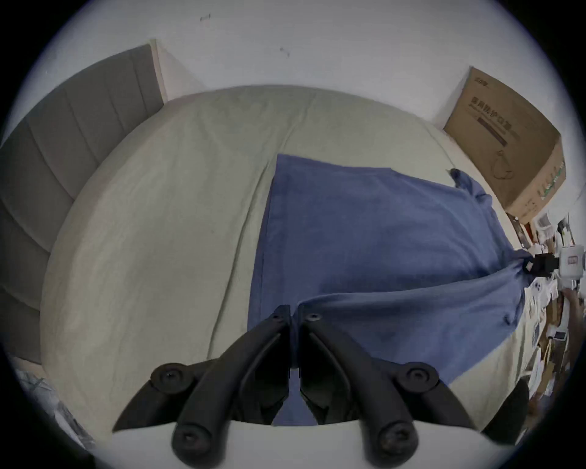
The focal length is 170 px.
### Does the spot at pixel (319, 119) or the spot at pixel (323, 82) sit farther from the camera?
spot at pixel (323, 82)

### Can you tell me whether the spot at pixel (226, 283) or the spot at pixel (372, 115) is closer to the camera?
spot at pixel (226, 283)

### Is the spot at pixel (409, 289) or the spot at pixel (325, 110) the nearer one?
spot at pixel (409, 289)

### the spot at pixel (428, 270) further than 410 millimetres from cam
nope

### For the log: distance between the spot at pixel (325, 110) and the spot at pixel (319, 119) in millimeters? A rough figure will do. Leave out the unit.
90

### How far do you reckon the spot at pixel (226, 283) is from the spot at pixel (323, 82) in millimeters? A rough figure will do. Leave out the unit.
847

